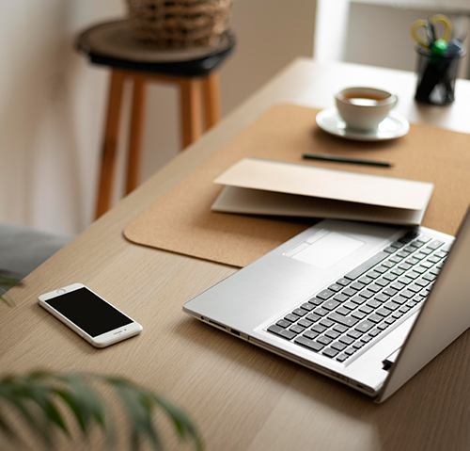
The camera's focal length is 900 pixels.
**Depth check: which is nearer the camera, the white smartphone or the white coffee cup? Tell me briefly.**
The white smartphone, by the look of it.

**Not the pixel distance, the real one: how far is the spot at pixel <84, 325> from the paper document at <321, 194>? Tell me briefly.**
Approximately 0.41 m.

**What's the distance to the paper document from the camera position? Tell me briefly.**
The camera is 1.31 m from the paper document.

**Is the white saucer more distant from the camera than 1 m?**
yes

